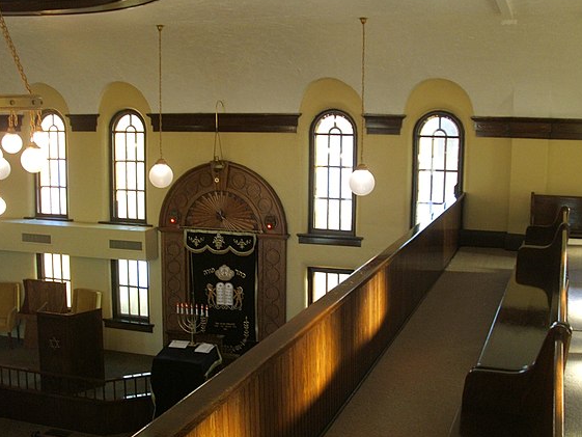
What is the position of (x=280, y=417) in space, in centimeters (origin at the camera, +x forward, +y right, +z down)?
(336, -5, 93)

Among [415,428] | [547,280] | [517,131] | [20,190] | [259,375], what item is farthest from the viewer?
[20,190]

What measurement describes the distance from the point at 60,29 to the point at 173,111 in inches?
90.7

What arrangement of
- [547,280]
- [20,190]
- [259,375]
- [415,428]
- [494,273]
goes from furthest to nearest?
[20,190] > [494,273] > [547,280] > [415,428] > [259,375]

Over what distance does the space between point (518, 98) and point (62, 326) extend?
7148 millimetres

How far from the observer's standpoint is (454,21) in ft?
27.6

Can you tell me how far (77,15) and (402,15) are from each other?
3.93m

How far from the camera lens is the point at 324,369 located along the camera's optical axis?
399 cm

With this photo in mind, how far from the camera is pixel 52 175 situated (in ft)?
41.8

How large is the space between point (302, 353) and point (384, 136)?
7.44 m

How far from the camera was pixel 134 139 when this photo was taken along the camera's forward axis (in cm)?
1208

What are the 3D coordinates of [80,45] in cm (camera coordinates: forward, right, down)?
(1053, -310, -255)

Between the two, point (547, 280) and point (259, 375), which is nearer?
point (259, 375)

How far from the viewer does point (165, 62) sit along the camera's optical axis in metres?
10.6

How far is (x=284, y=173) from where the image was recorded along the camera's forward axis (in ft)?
36.8

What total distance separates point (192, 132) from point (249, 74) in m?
1.66

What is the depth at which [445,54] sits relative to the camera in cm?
926

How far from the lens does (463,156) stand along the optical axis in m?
10.4

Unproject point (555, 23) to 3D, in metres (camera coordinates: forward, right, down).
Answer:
(8.01, 2.92, -2.15)

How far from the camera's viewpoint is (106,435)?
9.73m

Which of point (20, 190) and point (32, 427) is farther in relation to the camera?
point (20, 190)

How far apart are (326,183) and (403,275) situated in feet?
17.5
